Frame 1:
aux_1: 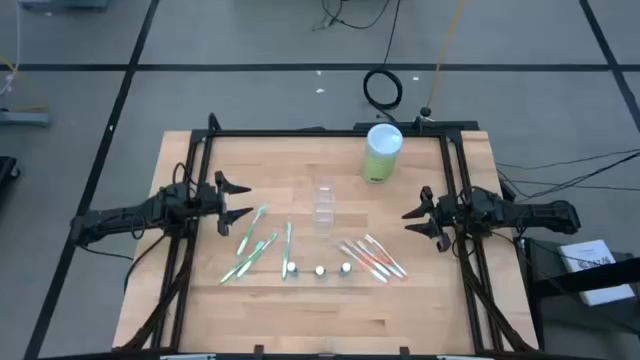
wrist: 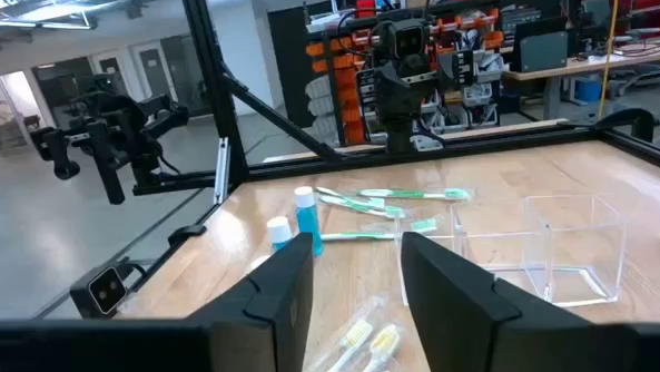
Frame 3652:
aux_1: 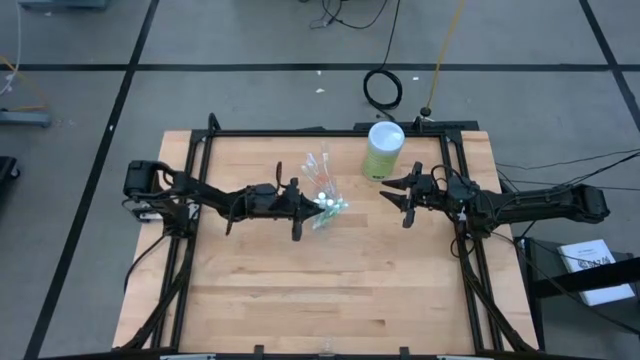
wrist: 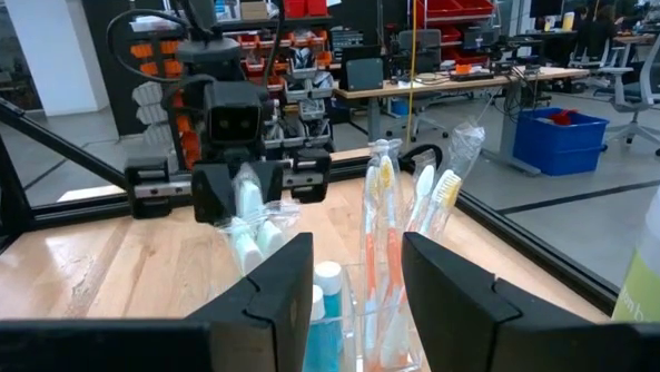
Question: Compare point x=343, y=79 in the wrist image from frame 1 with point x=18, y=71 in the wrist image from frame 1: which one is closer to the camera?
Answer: Point x=343, y=79 in the wrist image from frame 1

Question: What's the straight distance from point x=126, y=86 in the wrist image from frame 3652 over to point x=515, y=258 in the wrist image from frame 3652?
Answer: 13.7 ft

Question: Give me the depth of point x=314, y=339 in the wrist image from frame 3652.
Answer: 0.9 ft

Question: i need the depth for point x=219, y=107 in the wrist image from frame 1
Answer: 2.4 ft

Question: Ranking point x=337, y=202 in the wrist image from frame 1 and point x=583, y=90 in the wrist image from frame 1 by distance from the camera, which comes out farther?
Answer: Point x=583, y=90 in the wrist image from frame 1

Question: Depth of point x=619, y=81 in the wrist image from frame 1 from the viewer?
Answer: 11.0 ft

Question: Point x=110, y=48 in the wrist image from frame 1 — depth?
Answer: 15.7 ft

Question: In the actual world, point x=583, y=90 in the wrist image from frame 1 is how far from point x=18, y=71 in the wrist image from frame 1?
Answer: 22.0 ft

